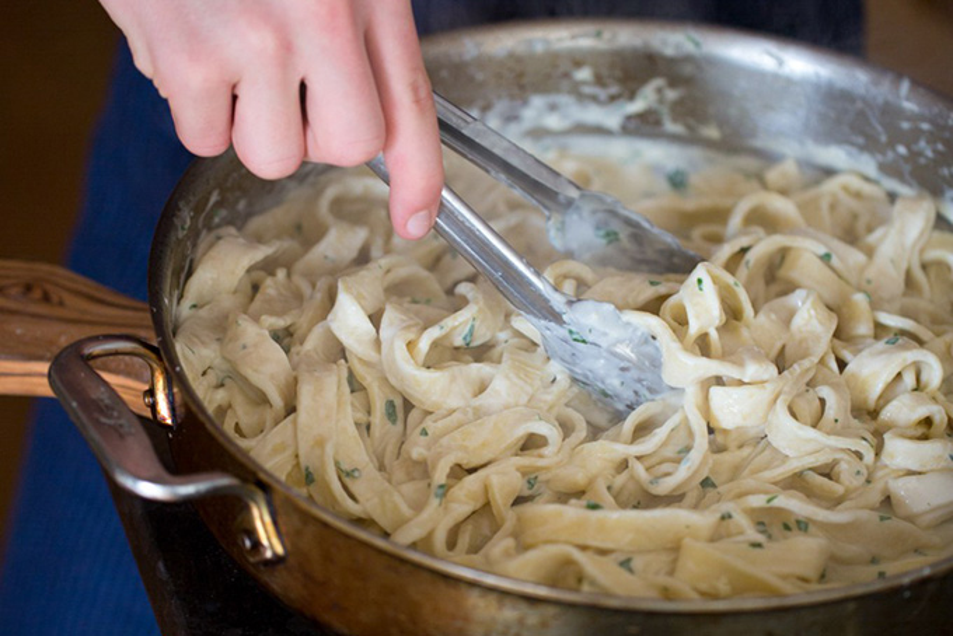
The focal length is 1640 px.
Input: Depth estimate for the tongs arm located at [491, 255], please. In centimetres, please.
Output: Around 57.3 cm.
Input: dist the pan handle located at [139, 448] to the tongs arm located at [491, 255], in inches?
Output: About 5.9 in, straight-line.
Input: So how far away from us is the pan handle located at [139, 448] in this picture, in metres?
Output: The camera is 0.485 m from the pan handle located at [139, 448].
